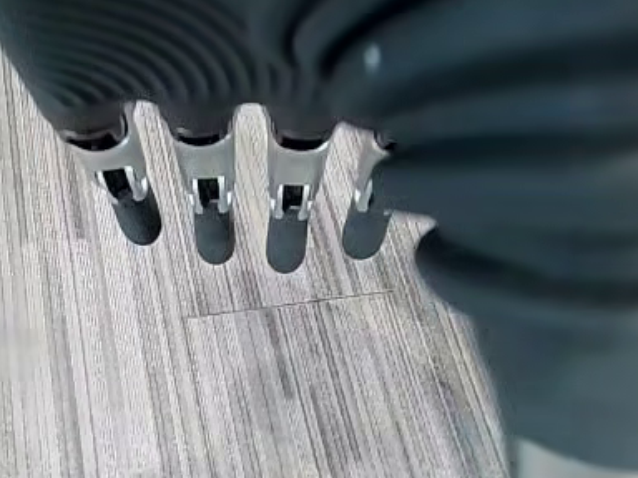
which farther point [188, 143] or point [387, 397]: Point [387, 397]
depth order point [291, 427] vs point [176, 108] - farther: Point [291, 427]
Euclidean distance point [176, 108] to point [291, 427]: 20.3 inches
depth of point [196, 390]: 21.4 inches
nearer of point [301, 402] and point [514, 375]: Point [514, 375]
